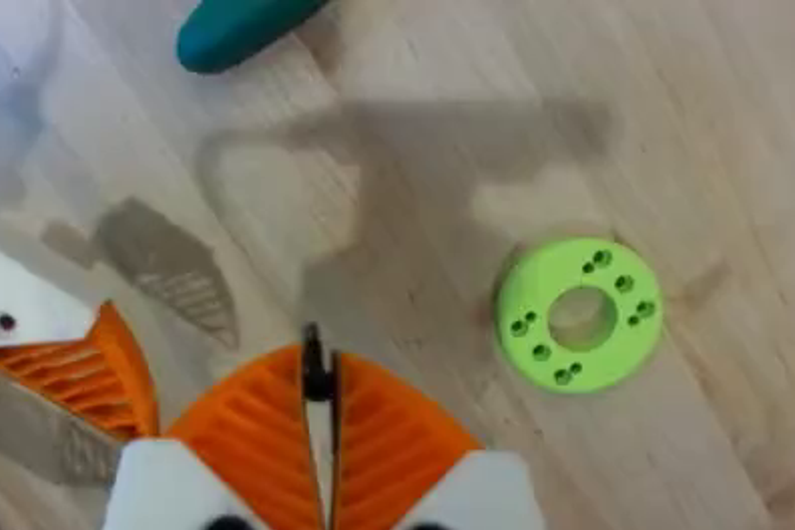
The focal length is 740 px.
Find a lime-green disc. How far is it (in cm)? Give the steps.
Pixel: (571, 364)
Endpoints: (496, 315), (663, 315)
Apparent size = 663 - 496 = 167 px
Real size ≈ 9.0 cm
Depth = focal length * real size / apparent size = 740 * 9.0 / 167 = 39.9 cm
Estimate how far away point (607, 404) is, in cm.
43.9
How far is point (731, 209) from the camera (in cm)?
40.6
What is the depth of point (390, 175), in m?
0.406
